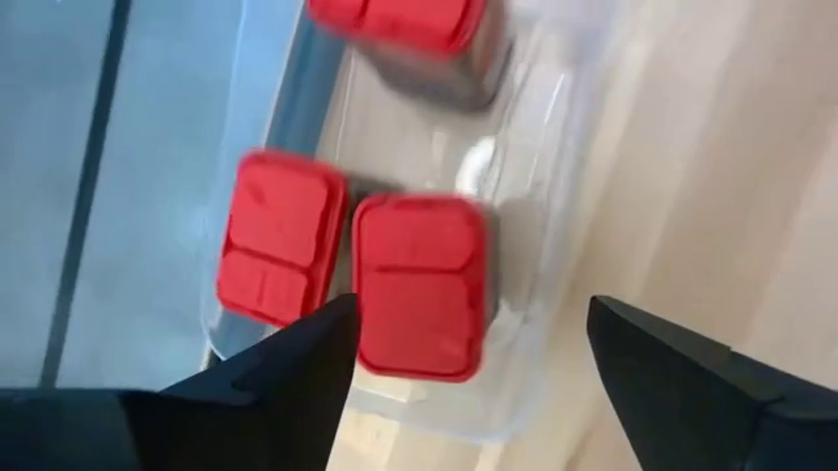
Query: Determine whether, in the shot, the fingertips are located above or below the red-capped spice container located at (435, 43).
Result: Below.
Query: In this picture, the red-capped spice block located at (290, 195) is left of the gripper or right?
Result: Left.
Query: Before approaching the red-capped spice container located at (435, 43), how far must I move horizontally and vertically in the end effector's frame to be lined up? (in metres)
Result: Left: 0.006 metres, up: 0.068 metres.
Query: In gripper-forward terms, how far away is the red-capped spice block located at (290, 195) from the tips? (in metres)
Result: 0.047 metres.
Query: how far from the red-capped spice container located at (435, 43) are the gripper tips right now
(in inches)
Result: 3.4 inches.
